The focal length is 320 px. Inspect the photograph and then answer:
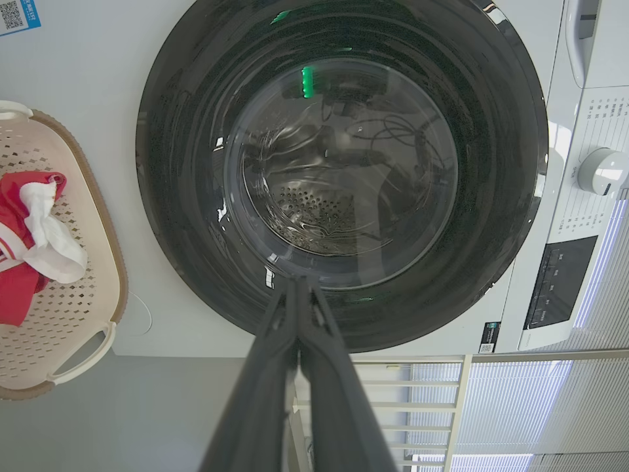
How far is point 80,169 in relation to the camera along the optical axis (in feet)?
1.266

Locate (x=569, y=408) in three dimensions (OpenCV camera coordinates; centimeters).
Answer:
(117.2, 79.4, 145.9)

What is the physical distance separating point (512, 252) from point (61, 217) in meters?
0.563

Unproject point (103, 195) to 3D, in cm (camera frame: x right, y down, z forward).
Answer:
(-28.8, -5.6, 42.1)

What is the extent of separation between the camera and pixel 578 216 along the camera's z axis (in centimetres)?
39.3

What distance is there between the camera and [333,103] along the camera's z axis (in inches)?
14.55

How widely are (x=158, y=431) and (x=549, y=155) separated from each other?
914mm

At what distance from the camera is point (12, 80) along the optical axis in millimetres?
359

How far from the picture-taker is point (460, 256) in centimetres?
39.2

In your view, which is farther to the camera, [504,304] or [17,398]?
[504,304]

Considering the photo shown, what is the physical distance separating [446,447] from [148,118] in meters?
1.896

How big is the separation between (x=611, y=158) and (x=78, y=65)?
0.615 metres

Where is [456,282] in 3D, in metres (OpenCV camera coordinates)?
(0.177, 0.058, 0.403)

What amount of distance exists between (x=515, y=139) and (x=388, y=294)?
235mm

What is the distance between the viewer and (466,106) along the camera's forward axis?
0.330m

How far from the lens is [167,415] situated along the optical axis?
0.770 m

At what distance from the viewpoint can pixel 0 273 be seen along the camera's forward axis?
0.326 m

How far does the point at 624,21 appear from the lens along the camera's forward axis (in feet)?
0.997

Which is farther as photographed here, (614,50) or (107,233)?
(107,233)

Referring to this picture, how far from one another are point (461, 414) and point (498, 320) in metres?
1.352

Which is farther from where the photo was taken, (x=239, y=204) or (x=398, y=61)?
(x=239, y=204)
